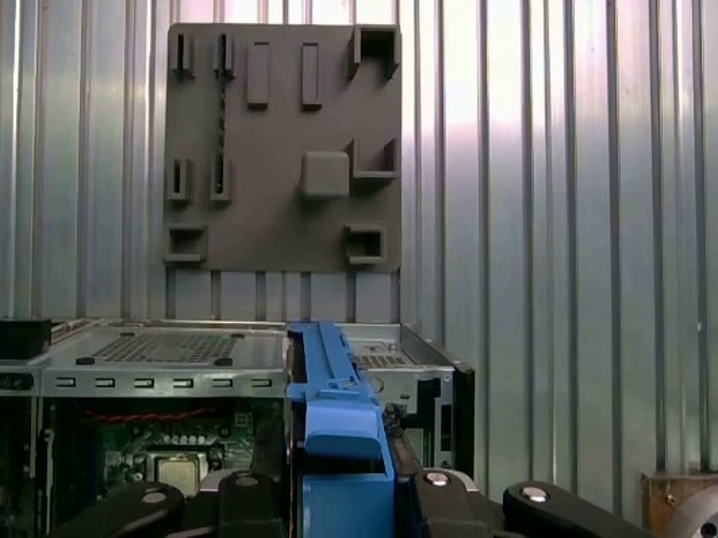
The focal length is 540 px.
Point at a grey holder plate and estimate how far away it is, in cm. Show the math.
Location: (284, 119)
Edge pixels: (282, 269), (285, 26)
Span in pixels = sqrt((285 - 282)^2 + (269 - 26)^2) = 243 px
Physical span ≈ 21.2 cm
Distance = focal length * physical span / span in pixels = 540 * 21.2 / 243 = 47.1 cm
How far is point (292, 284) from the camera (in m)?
0.47
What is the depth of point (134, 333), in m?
0.40
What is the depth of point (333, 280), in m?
0.47
